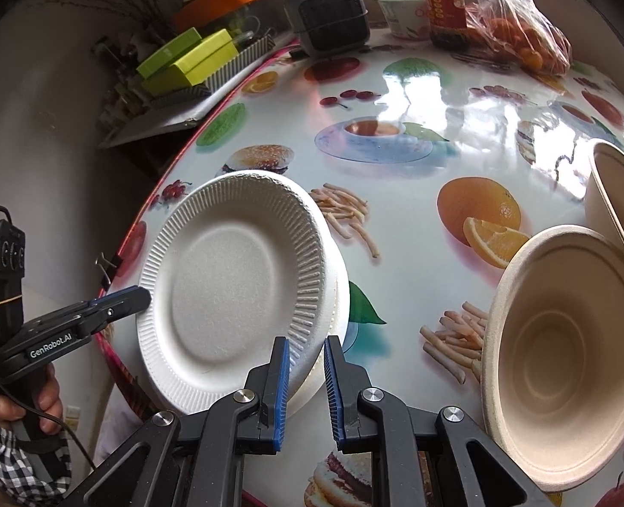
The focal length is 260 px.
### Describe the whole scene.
White ribbed disposable plates lie on a table with a glossy cover printed with fruit, burgers and other food. Beige bowls sit at the right, and a plastic bag of orange items is at the back. Black gripper jaws with blue inner edges reach in from below, and another black gripper held by a person is at the left.

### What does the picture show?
Two black grippers are near white disposable plates on a food-patterned table, with beige bowls to the right.

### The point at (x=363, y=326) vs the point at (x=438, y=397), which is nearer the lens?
point at (x=438, y=397)

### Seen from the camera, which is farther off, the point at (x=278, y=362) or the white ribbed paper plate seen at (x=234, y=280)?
white ribbed paper plate seen at (x=234, y=280)

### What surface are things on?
A table with a glossy, food-print cover

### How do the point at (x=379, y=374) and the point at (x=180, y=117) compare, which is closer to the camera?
point at (x=379, y=374)

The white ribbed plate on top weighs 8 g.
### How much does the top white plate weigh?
8 g

